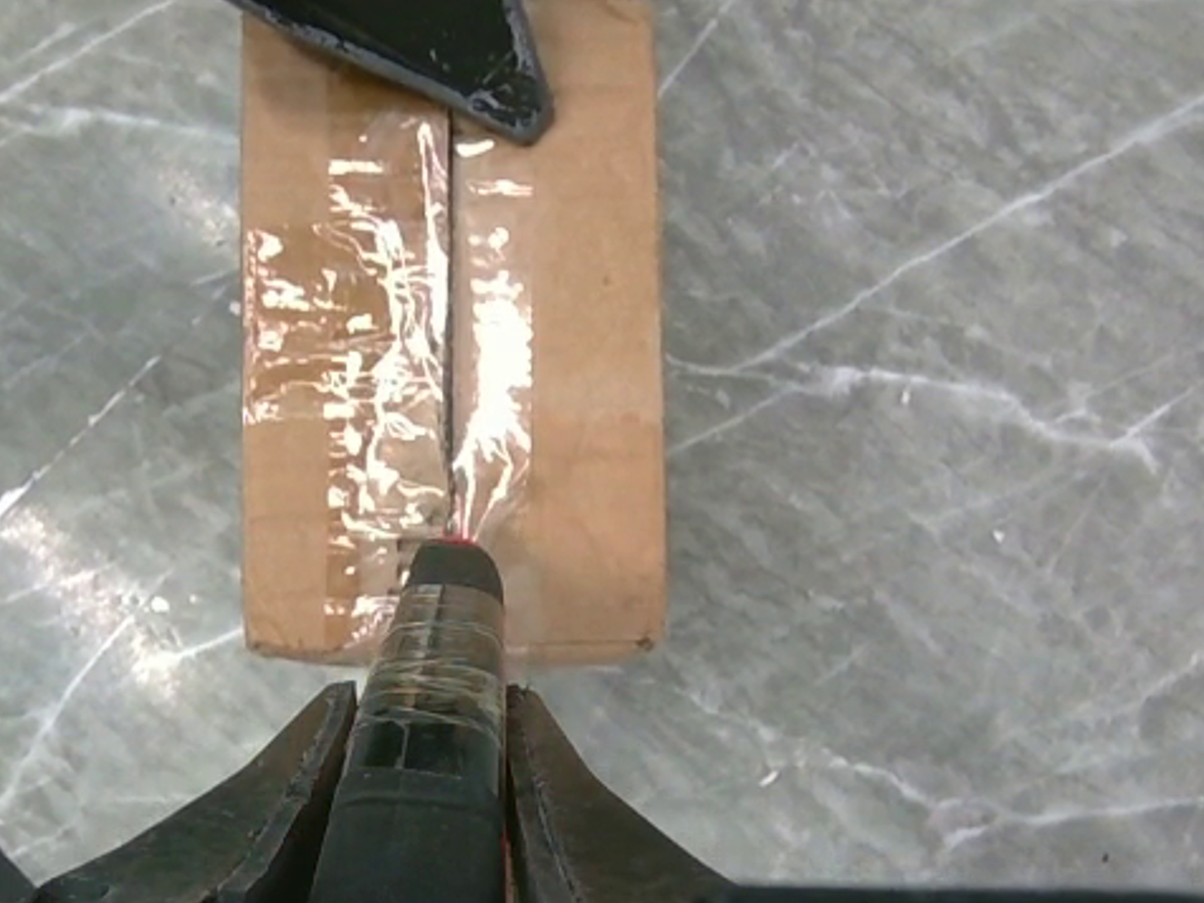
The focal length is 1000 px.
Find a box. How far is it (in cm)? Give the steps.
Location: (454, 279)
Opposite edges: (247, 327), (659, 324)
Size in the image = √((659 - 247)² + (327 - 324)²) = 412 px
Actual size ≈ 10.0 cm
Distance = focal length × actual size / size in the image = 1000 × 10.0 / 412 = 24.3 cm
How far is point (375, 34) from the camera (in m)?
0.227
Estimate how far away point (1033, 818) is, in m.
0.451
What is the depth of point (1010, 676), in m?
0.453
